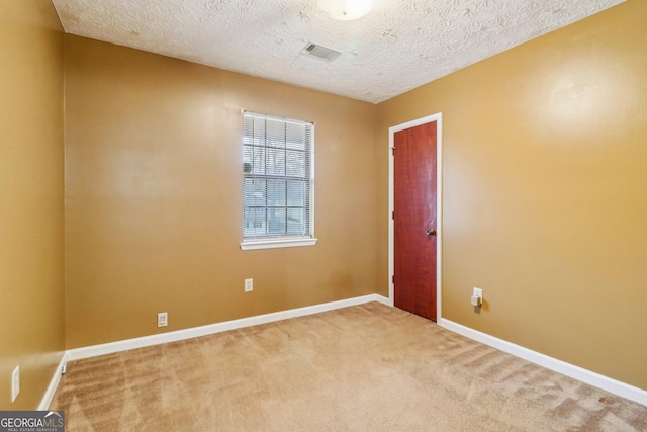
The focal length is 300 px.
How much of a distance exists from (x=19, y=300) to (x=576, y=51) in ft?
12.5

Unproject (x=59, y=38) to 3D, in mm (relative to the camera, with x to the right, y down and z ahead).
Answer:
(-1967, -1316, 2236)

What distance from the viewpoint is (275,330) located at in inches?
121

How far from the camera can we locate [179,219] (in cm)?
283

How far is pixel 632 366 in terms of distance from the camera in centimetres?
198

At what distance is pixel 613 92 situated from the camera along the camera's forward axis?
2047 mm

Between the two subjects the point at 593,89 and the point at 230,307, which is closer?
the point at 593,89

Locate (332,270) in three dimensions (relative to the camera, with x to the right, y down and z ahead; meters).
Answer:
(0.11, 0.68, 3.74)

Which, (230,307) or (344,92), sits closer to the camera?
(230,307)

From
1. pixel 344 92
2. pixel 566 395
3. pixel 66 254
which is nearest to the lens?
pixel 566 395

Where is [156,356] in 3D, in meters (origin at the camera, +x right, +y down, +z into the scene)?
(-1.40, 1.17, 2.51)

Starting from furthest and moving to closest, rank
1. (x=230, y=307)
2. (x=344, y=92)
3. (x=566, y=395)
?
(x=344, y=92)
(x=230, y=307)
(x=566, y=395)

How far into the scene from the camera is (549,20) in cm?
221

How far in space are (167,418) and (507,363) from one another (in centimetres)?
251

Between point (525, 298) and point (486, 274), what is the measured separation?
0.37 metres

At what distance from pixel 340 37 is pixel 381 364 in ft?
8.72

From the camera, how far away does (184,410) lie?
1851 millimetres

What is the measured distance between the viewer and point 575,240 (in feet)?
7.36

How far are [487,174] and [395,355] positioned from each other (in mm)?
1838

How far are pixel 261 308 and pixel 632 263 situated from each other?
10.1 ft

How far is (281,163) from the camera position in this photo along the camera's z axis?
11.2ft

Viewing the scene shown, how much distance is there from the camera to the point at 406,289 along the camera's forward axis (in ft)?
12.0

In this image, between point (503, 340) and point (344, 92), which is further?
point (344, 92)
